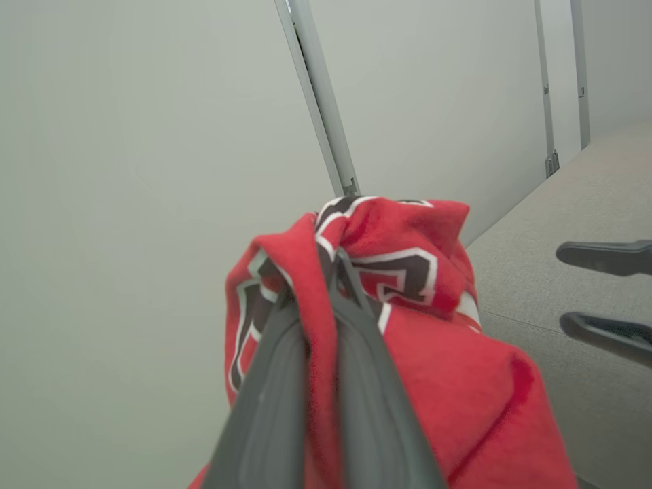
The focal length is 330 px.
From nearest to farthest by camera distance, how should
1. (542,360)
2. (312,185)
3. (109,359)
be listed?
1. (542,360)
2. (109,359)
3. (312,185)

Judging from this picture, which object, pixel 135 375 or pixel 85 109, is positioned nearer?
pixel 85 109

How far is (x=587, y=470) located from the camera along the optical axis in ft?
1.350

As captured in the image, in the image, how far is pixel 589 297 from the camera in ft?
1.344

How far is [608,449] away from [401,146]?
70.1 cm

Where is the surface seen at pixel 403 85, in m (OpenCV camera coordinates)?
(0.199, -0.404, 0.823)

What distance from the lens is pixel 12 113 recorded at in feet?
1.352

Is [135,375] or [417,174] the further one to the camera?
[417,174]

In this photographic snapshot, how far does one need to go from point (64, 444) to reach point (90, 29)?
62.0 cm

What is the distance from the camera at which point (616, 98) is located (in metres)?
1.113

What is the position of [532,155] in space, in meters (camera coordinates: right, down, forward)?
(0.834, -0.358, 1.303)

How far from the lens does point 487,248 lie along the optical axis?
1.969 ft

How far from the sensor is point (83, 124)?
0.460m

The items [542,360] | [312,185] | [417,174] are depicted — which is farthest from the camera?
[417,174]

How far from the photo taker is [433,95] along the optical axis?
895 millimetres

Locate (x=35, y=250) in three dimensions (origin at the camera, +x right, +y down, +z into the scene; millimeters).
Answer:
(-402, 8, 449)

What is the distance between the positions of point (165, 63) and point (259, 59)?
0.167m

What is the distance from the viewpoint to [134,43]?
0.479m

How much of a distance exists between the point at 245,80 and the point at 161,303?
1.373 feet

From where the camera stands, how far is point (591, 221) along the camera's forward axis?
540mm

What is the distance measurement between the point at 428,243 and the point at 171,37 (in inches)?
23.12

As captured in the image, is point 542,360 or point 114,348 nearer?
point 542,360

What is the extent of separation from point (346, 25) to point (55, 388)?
849 millimetres
